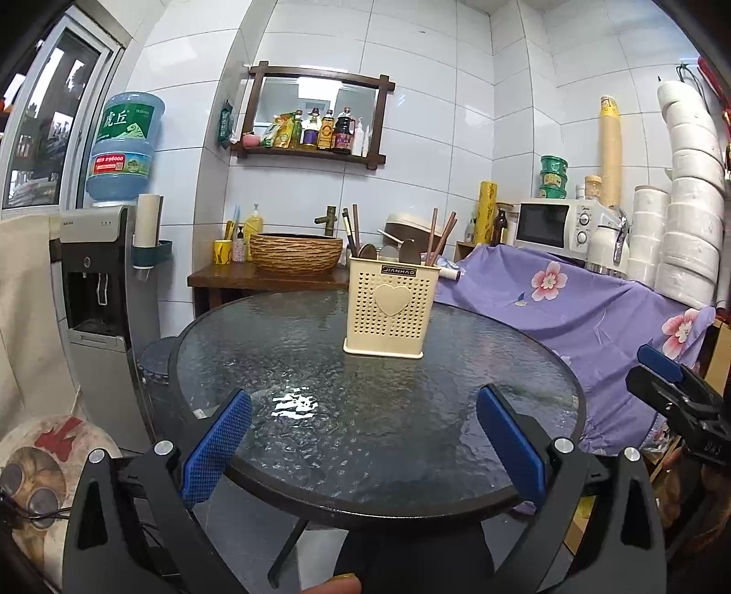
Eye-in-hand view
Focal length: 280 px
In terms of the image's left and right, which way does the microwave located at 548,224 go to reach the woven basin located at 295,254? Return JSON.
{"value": "left"}
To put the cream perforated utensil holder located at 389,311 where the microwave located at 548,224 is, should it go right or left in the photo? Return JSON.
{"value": "right"}
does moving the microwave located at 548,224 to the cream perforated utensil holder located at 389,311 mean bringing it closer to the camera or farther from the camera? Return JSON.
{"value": "closer"}
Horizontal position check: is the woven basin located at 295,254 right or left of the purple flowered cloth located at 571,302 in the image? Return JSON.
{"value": "left"}
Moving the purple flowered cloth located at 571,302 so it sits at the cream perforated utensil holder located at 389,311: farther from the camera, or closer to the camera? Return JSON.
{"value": "closer"}
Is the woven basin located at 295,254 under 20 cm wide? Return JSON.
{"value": true}
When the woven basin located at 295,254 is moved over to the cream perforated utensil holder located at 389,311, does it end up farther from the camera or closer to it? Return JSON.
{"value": "closer"}
